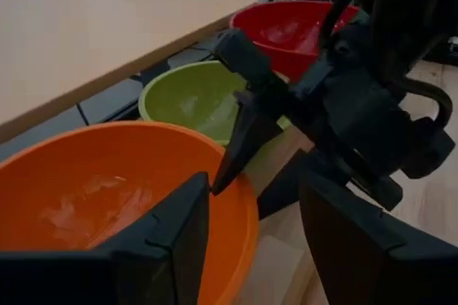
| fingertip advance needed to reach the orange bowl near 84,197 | 6.2 inches. |
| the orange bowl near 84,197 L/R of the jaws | Left. |
